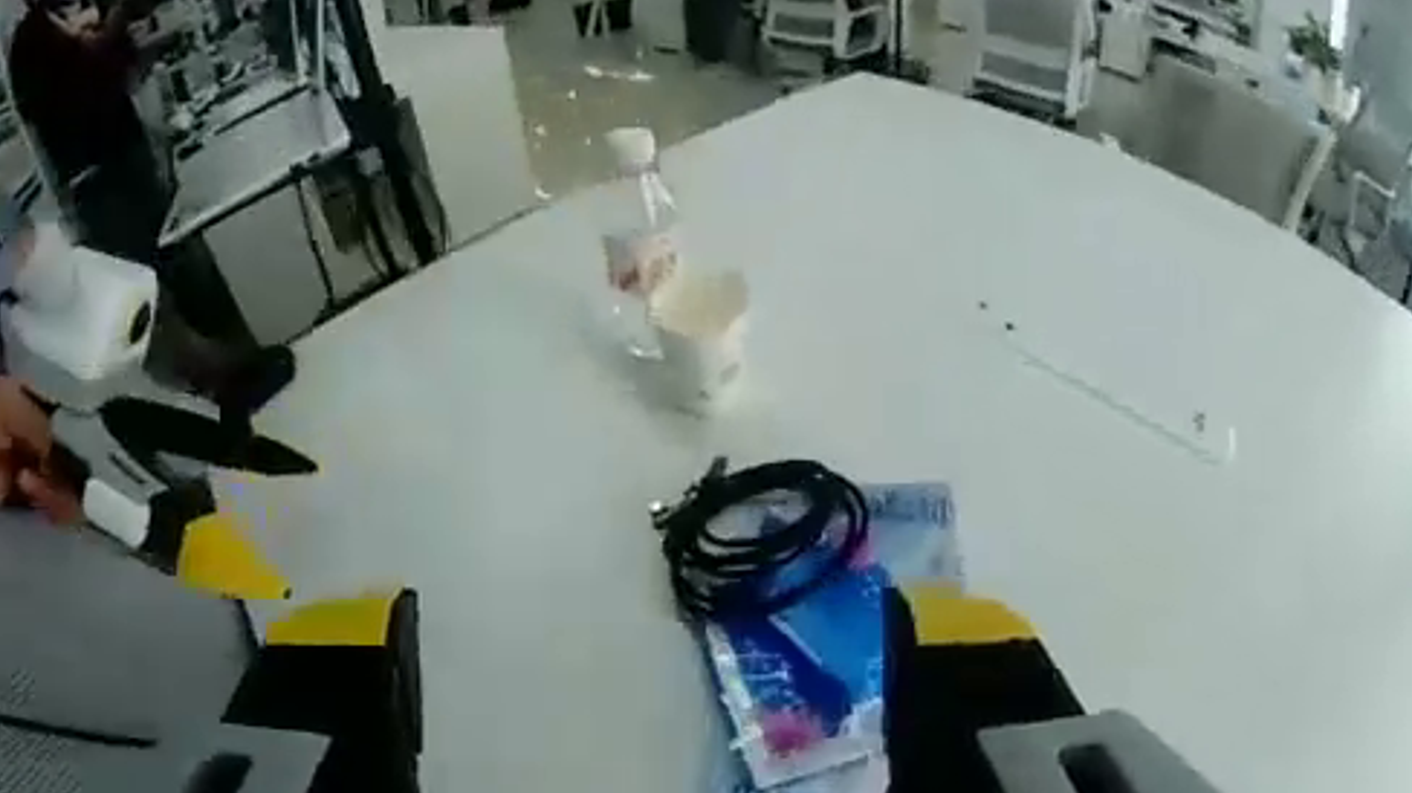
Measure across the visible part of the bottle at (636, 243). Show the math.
Physical size ≈ 5.1 cm
Edges: (603, 243), (675, 243)
Size in pixels = 675 − 603 = 72 px
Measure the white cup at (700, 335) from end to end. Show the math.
Physical size ≈ 9.7 cm
Edges: (700, 273), (700, 412)
Size in pixels = 412 − 273 = 139 px
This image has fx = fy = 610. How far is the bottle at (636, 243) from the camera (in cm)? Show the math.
Depth = focal length × physical size / size in pixels = 610 × 5.1 / 72 = 43.2 cm
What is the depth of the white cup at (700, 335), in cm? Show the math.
Depth = focal length × physical size / size in pixels = 610 × 9.7 / 139 = 42.6 cm
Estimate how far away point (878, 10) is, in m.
2.76
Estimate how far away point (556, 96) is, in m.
3.60
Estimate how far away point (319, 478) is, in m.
0.42
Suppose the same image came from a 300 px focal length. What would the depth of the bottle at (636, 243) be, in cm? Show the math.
Depth = focal length × physical size / size in pixels = 300 × 5.1 / 72 = 21.2 cm
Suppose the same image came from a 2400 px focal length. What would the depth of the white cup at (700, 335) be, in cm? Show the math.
Depth = focal length × physical size / size in pixels = 2400 × 9.7 / 139 = 167.5 cm
